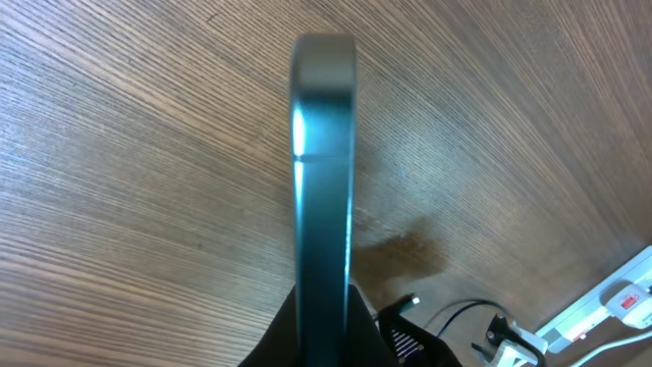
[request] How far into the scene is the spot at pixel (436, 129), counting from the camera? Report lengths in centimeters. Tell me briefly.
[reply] The camera is separated from the spot at pixel (436, 129) by 25.6 cm.
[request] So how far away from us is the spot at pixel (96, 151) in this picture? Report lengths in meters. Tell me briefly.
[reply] The distance from the camera to the spot at pixel (96, 151) is 0.196 m.
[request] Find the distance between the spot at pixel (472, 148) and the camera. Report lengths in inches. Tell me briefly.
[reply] The camera sees the spot at pixel (472, 148) at a depth of 10.8 in.
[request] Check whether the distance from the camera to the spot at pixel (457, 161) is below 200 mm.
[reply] No
